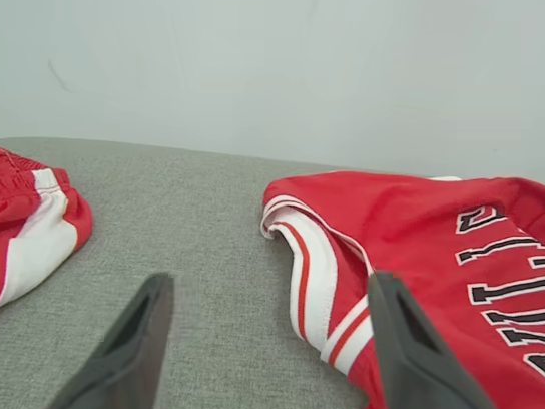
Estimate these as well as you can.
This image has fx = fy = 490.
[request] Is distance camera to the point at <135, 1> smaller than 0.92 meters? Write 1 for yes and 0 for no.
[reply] 1
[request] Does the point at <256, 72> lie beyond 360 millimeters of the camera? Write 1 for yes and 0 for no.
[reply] 1
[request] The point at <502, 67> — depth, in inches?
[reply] I'd estimate 22.8 inches.
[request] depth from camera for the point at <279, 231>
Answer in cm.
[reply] 28.2 centimeters from the camera.
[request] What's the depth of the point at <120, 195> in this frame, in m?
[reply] About 0.348 meters from the camera.
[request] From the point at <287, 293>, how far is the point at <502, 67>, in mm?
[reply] Roughly 458 millimeters.
